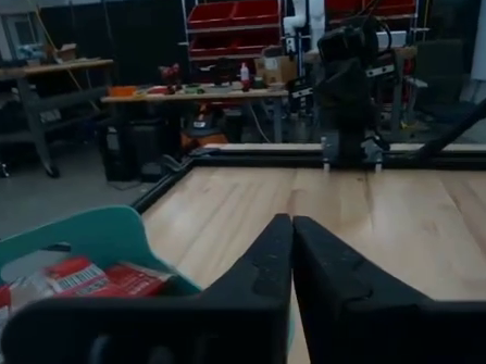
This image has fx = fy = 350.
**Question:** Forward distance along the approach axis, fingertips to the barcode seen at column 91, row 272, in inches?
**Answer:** 5.5 inches

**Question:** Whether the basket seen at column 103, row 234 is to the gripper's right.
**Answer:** No

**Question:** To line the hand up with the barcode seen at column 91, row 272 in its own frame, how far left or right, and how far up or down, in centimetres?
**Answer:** Left by 15.0 centimetres, then down by 11.6 centimetres

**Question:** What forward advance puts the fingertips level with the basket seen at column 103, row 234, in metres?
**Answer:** 0.213 metres

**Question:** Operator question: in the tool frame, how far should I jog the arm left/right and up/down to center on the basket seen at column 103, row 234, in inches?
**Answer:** Left by 6.8 inches, then down by 4.8 inches

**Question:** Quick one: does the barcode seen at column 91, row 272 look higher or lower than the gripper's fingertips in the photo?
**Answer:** Lower

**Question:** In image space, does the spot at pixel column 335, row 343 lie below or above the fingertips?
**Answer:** Below

